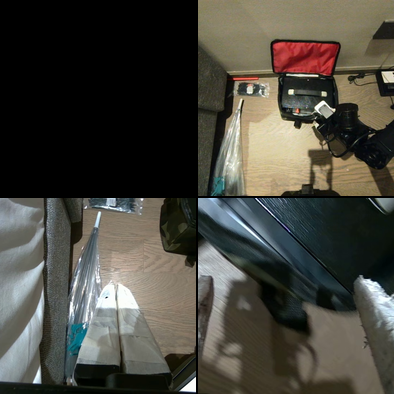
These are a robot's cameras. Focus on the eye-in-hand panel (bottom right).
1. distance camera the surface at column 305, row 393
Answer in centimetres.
Approximately 38.8 centimetres
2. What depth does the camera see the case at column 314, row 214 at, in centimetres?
Approximately 20.3 centimetres
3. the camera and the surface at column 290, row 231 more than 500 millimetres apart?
No
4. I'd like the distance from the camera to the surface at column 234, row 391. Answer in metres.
Approximately 0.358 metres
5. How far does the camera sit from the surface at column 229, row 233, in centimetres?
Approximately 19.0 centimetres
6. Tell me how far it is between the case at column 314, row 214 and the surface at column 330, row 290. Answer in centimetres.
Approximately 6.9 centimetres
